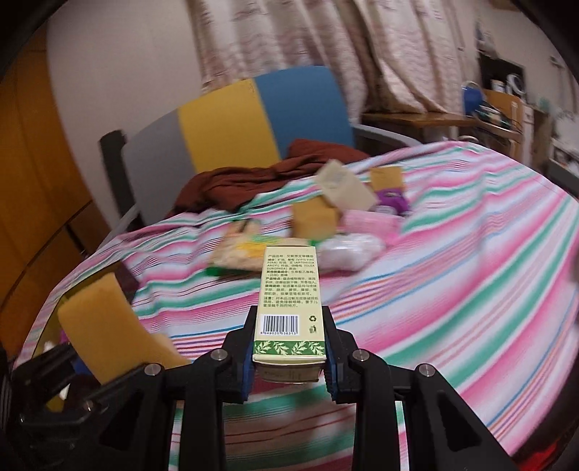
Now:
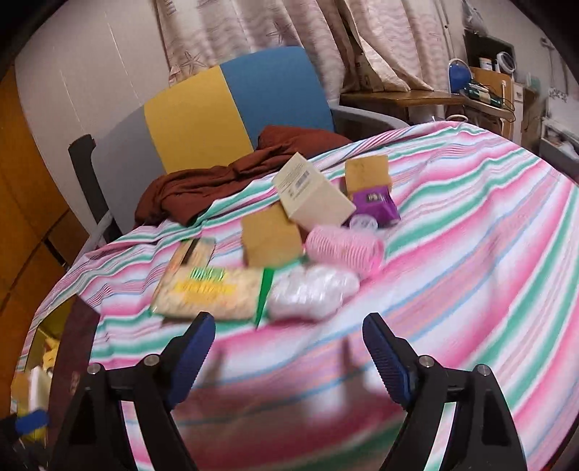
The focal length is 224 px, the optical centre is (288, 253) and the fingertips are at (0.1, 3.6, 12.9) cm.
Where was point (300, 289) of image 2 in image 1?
[343, 243]
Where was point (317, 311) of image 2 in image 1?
[354, 260]
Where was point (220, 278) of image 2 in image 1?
[277, 241]
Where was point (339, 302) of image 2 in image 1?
[369, 258]
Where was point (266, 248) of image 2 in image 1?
[311, 224]
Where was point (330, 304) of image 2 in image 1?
[364, 256]
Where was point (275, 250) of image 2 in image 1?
[318, 226]
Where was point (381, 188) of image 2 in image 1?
[397, 189]
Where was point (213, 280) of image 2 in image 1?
[272, 242]
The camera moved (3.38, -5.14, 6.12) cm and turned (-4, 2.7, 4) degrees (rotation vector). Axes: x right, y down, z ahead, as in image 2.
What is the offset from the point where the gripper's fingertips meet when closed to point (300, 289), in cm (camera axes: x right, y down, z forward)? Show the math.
In image 1: (343, 243)
Lens distortion: small
Without the rotation = (343, 243) rotated by (4, -2.7, -4) degrees = (331, 224)
Disparity in y = 224 - 289 = -65 px
Pixels from centre = 224 - 253 = -29 px
Depth = (focal length * move down - pixels from centre * move ahead) / disparity = (224 * (-5.14) - (-29) * 6.12) / (-65) = (-1151.36 - (-177.48)) / (-65) = -973.88 / (-65) = 15.0 cm
Right of the camera = (x - centre x) * depth / focal length = (300 - 288) * 15.0 / 224 = 0.8 cm
Down from the camera = (y - centre y) * depth / focal length = (289 - 253) * 15.0 / 224 = 2.4 cm
From the fingertips = (right, down, depth) - fingertips = (0.8, 2.4, 15.0) - (0.1, 3.6, 12.9) = (0.7, -1.2, 2.1) cm
If I closed now, would that point be between the fingertips? no
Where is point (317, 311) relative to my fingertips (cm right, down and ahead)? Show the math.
In image 1: (354, 260)
Lens distortion: small
Without the rotation = (354, 260) rotated by (4, -2.7, -4) degrees = (343, 240)
Disparity in y = 240 - 311 = -71 px
Pixels from centre = 240 - 253 = -13 px
Depth = (focal length * move down - pixels from centre * move ahead) / disparity = (224 * (-5.14) - (-13) * 6.12) / (-71) = (-1151.36 - (-79.56)) / (-71) = -1071.8 / (-71) = 15.1 cm
Right of the camera = (x - centre x) * depth / focal length = (317 - 288) * 15.1 / 224 = 2.0 cm
Down from the camera = (y - centre y) * depth / focal length = (311 - 253) * 15.1 / 224 = 3.9 cm
From the fingertips = (right, down, depth) - fingertips = (2.0, 3.9, 15.1) - (0.1, 3.6, 12.9) = (1.9, 0.3, 2.2) cm
If I closed now, would that point be between the fingertips? no
